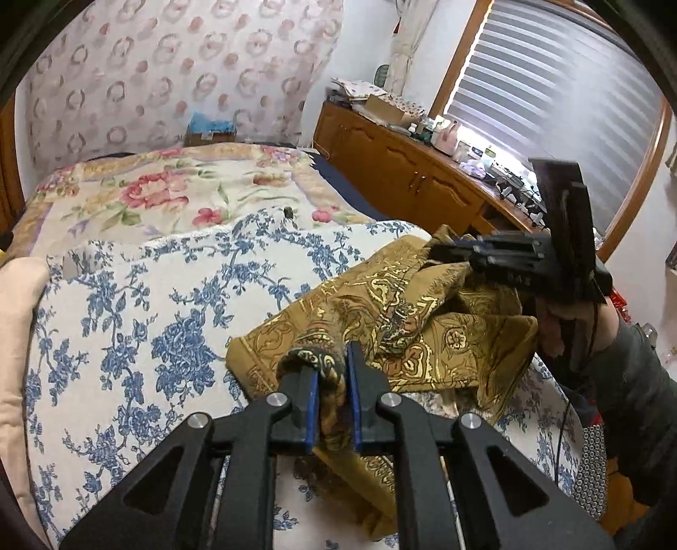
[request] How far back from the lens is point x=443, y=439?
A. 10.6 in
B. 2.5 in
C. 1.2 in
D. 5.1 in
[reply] B
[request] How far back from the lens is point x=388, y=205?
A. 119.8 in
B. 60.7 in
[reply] B
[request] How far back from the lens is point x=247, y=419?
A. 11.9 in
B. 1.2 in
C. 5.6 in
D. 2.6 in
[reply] D
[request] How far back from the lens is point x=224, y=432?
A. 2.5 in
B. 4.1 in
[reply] A
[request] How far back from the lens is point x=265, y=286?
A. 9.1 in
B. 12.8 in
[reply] A
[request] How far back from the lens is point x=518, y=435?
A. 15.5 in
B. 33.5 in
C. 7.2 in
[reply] C
